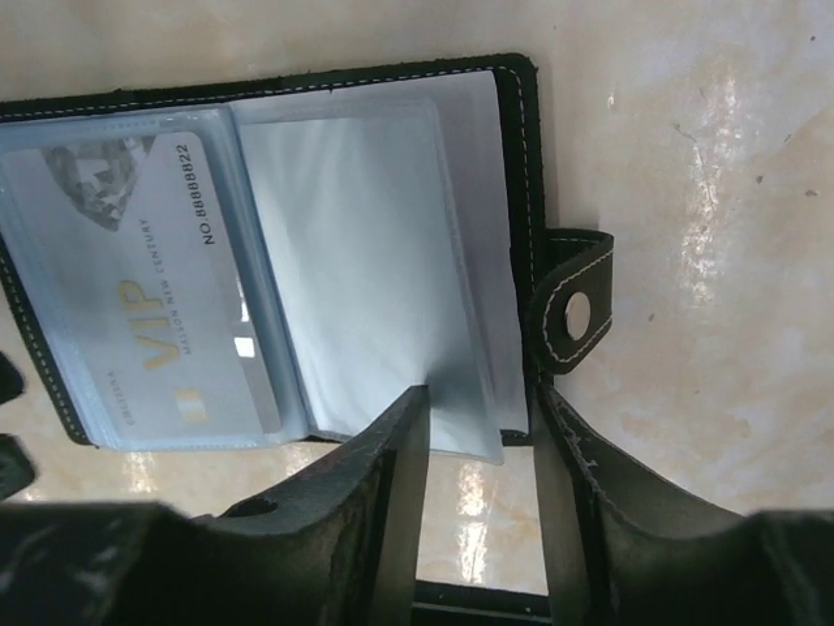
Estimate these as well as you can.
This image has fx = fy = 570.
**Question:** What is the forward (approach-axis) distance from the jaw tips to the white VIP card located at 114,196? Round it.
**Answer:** approx. 3 cm

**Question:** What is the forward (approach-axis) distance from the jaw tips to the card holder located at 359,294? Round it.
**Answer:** approx. 2 cm

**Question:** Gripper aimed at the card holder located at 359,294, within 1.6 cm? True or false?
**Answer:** false

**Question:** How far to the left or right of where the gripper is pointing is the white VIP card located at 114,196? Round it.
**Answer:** 9 cm to the left

